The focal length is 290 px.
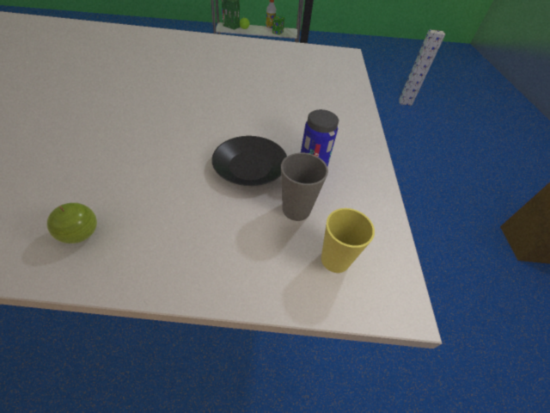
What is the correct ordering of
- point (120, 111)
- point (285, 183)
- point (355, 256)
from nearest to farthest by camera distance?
1. point (355, 256)
2. point (285, 183)
3. point (120, 111)

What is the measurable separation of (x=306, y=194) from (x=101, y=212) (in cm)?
36.7

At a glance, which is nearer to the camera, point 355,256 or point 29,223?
point 355,256

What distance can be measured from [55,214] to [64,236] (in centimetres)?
3.5

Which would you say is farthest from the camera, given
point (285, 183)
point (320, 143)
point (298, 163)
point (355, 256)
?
point (320, 143)

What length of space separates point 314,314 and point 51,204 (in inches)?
19.70

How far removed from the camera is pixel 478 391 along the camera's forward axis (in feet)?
3.71

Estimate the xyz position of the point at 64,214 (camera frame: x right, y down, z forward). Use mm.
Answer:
(-319, 12, 440)

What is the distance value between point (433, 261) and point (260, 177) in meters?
1.29

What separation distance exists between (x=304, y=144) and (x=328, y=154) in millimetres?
52

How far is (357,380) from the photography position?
3.696 feet

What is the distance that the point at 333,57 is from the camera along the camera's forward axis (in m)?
1.02

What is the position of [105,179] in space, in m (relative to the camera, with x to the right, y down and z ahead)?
(-0.336, -0.054, 0.573)

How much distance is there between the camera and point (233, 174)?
0.60 meters

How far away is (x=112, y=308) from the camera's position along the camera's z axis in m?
0.41

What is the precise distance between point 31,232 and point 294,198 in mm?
443

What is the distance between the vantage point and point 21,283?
0.43m

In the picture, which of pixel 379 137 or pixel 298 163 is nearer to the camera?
pixel 298 163

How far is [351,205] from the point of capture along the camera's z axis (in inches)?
22.57

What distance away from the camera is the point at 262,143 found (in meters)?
0.65

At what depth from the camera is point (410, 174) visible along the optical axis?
1928mm

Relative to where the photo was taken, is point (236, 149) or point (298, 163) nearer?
point (298, 163)

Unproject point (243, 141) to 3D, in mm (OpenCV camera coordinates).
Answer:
(-71, -146, 653)
